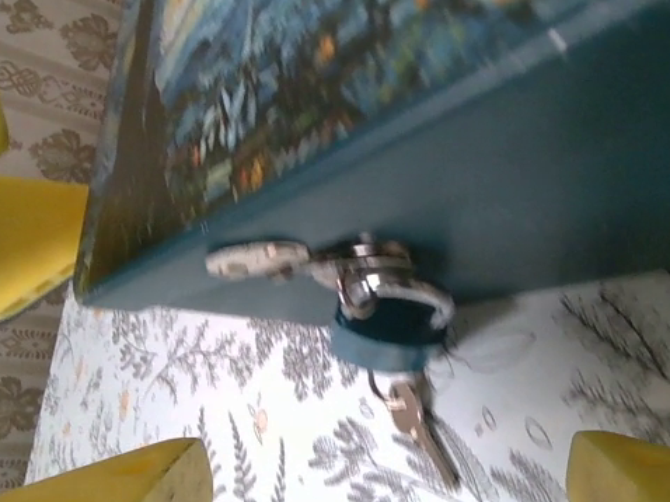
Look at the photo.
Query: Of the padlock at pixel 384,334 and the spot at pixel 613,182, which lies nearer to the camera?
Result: The spot at pixel 613,182.
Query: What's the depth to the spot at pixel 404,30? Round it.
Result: 2in.
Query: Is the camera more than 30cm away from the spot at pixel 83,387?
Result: Yep.
